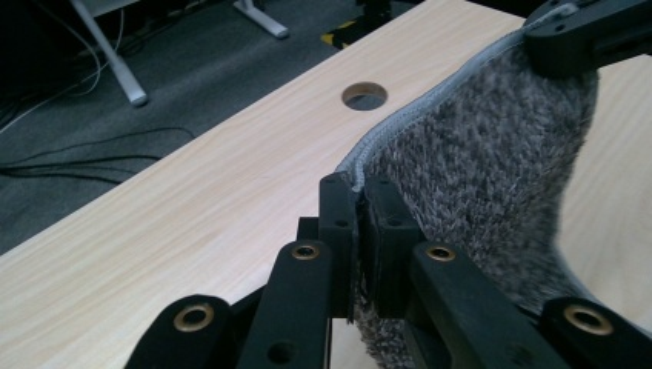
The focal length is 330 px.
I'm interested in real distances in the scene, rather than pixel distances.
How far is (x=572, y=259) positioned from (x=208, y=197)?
0.29m

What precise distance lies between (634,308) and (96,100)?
5.944ft

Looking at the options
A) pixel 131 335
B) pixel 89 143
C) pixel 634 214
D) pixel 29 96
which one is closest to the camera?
pixel 131 335

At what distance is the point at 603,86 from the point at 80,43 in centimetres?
199.8

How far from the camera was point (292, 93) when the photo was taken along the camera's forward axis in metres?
0.38

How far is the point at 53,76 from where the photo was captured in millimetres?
1313

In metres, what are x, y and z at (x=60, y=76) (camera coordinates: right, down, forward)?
(-1.060, -0.434, 1.327)

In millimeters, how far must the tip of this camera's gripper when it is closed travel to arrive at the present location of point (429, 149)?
37

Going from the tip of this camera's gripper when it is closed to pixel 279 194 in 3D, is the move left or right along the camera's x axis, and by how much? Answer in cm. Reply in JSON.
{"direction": "left", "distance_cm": 5.0}

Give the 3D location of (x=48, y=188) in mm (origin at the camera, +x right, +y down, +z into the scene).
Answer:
(-975, 16, 1166)

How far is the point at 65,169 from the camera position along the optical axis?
1.22 metres

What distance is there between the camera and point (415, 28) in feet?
1.48

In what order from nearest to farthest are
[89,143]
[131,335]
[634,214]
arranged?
1. [131,335]
2. [634,214]
3. [89,143]

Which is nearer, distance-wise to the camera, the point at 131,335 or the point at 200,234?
the point at 131,335

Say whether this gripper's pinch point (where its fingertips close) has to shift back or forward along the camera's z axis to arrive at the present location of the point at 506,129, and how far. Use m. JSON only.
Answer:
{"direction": "forward", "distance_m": 0.024}

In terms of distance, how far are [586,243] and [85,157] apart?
4.905ft

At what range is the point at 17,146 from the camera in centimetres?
131.8

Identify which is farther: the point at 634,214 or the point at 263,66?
the point at 263,66

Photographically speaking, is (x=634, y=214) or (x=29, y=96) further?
(x=29, y=96)

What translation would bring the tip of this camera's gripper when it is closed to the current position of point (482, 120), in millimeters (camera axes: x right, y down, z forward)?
(53, -32, 21)

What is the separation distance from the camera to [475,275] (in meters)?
0.06

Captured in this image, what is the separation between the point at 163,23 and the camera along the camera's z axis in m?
1.90

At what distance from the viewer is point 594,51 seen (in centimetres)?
11.6

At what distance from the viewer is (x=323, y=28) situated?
1.70m

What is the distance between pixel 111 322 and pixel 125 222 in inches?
3.40

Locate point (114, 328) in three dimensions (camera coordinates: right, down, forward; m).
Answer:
(-0.147, 0.102, 0.232)

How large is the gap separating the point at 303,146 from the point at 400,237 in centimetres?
26.1
